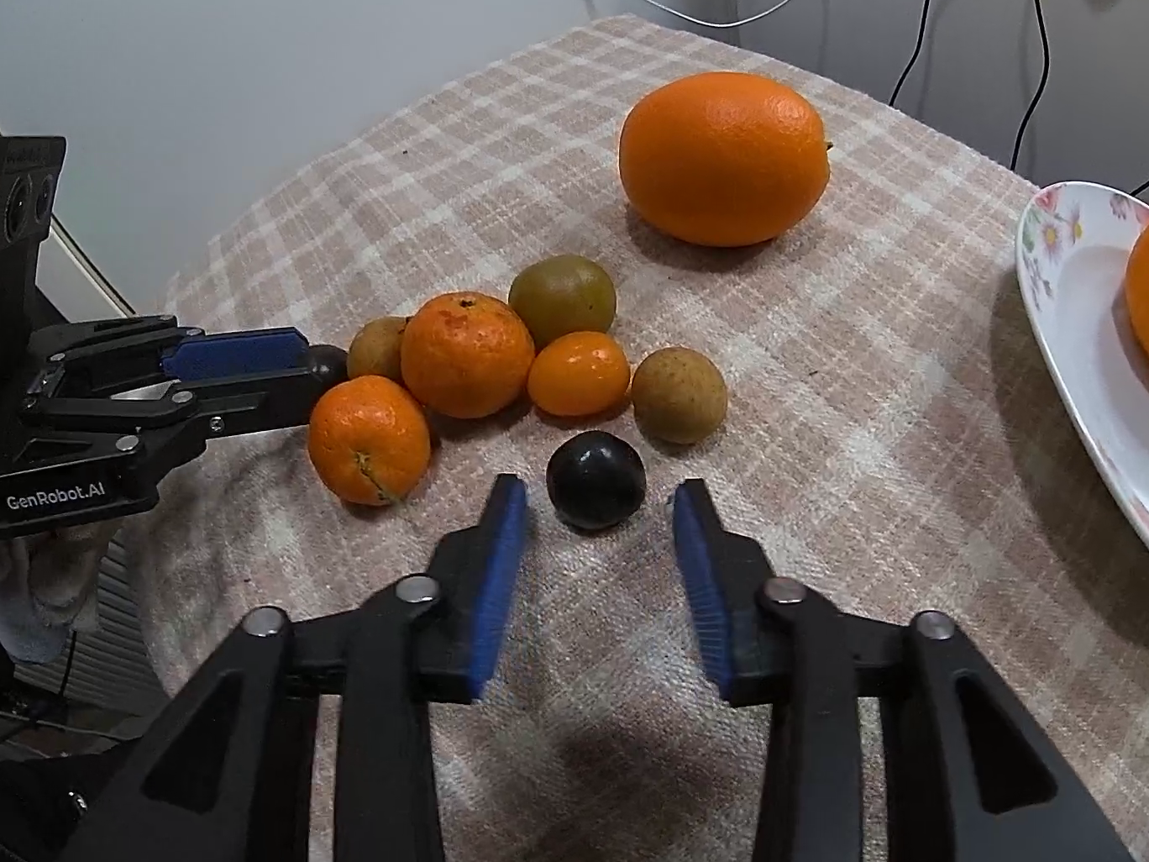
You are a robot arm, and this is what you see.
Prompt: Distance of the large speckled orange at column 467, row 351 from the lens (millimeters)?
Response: 133 mm

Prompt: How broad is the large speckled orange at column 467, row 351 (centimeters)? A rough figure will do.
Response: 4 cm

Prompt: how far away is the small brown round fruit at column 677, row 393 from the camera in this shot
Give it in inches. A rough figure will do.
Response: 5 in

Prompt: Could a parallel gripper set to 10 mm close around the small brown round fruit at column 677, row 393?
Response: No

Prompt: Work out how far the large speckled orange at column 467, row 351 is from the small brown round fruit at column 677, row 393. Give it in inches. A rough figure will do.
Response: 2 in

